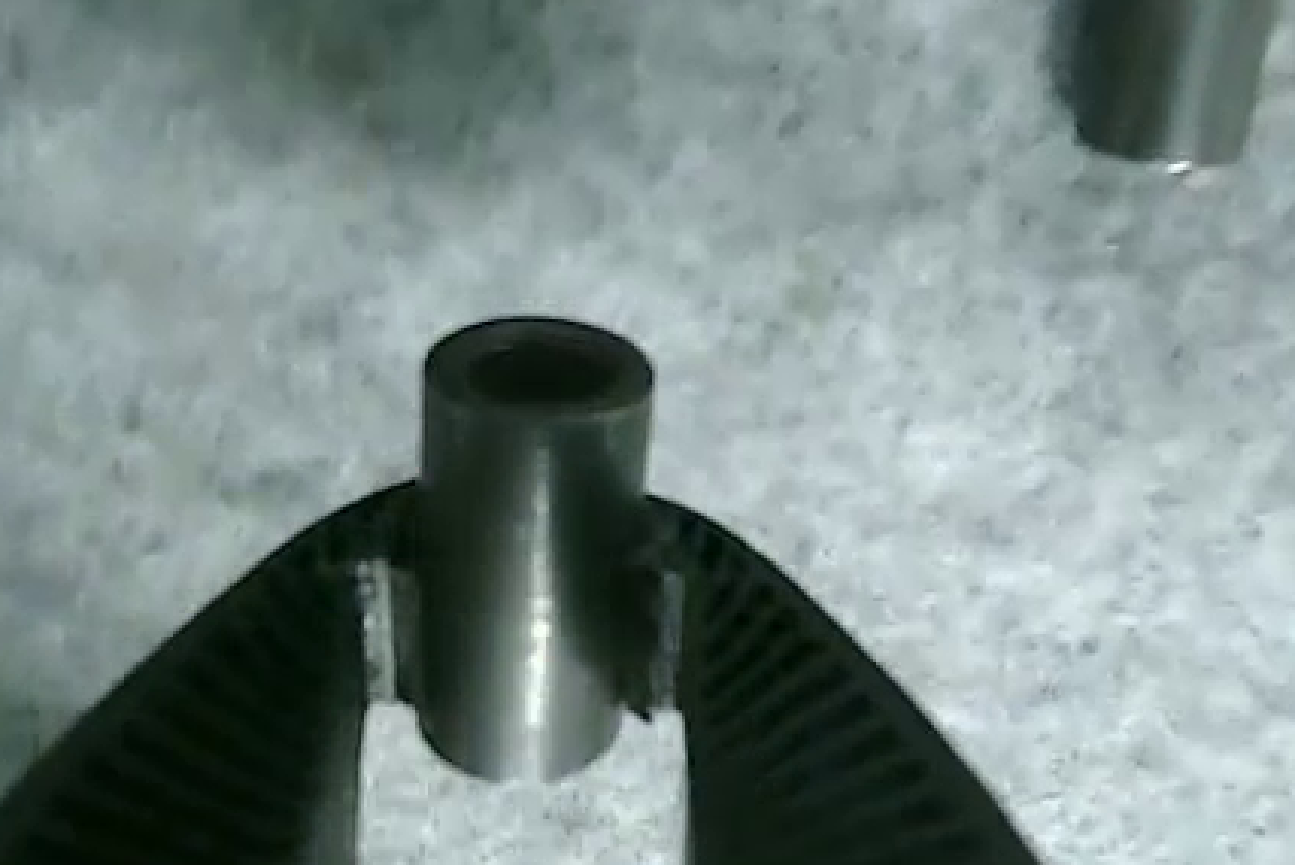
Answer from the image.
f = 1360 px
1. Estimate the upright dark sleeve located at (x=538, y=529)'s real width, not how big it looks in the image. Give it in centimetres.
Looks like 2.3 cm.
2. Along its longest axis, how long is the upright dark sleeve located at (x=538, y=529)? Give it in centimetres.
My estimate is 3.7 cm.
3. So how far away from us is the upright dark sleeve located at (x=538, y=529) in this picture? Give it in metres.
Somewhere near 0.103 m.
